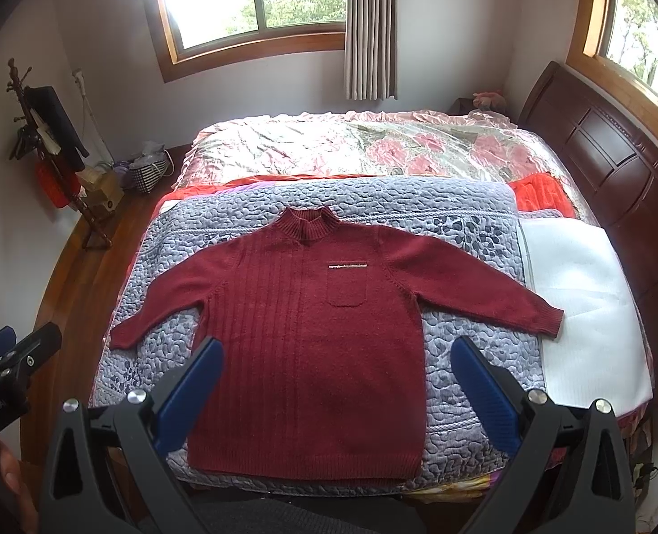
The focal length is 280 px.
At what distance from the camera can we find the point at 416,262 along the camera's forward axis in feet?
1.940

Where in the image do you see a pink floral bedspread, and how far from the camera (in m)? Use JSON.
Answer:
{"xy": [381, 149], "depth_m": 1.197}

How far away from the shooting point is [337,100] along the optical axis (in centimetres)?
176.6

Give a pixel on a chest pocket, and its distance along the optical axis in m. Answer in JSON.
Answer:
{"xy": [346, 286], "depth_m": 0.586}

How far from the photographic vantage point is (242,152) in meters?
1.247

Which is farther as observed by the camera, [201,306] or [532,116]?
[532,116]

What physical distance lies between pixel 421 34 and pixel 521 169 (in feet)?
3.830

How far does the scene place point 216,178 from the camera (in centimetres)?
115.7

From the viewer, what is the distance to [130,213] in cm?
185.2

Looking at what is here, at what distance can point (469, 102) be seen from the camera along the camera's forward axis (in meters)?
1.599

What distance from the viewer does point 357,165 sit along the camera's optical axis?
44.90 inches

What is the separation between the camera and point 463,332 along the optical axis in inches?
19.95

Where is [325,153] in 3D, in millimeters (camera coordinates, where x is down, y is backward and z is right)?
(-529, -1211, -17)

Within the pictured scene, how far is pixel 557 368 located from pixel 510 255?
0.316 metres

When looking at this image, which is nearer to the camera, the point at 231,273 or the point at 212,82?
the point at 231,273

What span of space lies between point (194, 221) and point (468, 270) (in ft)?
2.429

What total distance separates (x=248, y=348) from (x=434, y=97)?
6.747 ft

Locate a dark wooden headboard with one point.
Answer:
(606, 158)

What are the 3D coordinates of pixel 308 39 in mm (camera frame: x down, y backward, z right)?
(-1529, -1379, -152)

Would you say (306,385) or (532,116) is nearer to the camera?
(306,385)
